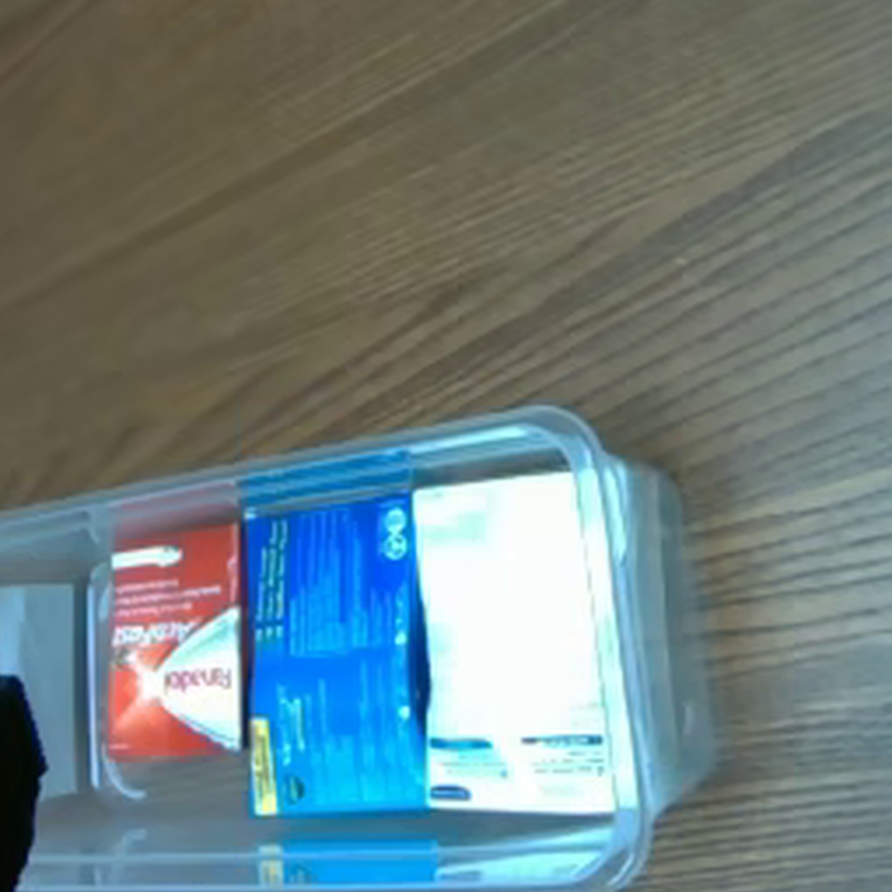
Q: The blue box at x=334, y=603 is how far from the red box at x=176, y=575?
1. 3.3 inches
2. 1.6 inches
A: 1
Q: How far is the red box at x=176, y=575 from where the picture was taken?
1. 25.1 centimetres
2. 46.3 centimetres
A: 2
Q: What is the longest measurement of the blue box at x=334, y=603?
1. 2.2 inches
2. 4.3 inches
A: 2
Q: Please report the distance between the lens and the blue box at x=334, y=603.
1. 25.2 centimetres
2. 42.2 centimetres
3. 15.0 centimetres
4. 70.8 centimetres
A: 2
